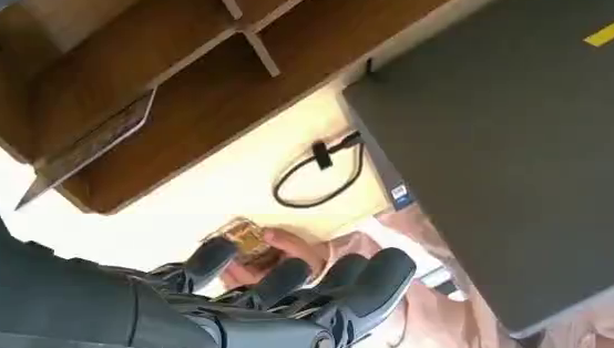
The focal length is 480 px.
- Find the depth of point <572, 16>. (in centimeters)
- Somewhere near 32.4 centimeters.
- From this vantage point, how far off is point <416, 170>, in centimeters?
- Close to 28.5 centimeters.
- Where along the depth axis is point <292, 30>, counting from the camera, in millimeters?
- Its depth is about 198 millimeters.
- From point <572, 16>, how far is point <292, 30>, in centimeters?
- Roughly 22.5 centimeters.
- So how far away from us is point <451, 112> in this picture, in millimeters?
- Approximately 308 millimeters.
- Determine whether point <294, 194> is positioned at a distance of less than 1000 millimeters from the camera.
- Yes
